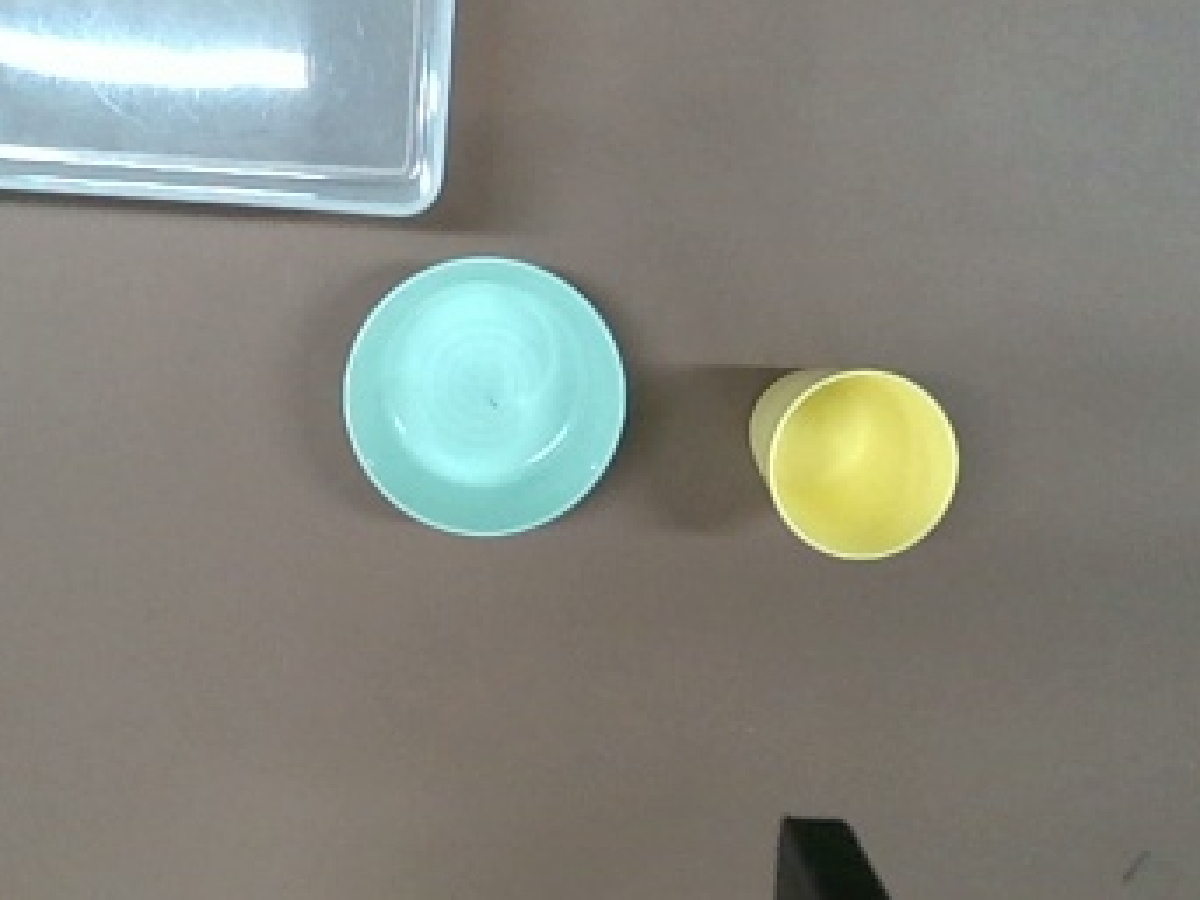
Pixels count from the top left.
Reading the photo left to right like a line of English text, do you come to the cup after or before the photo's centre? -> After.
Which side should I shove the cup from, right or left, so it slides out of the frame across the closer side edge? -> Left.
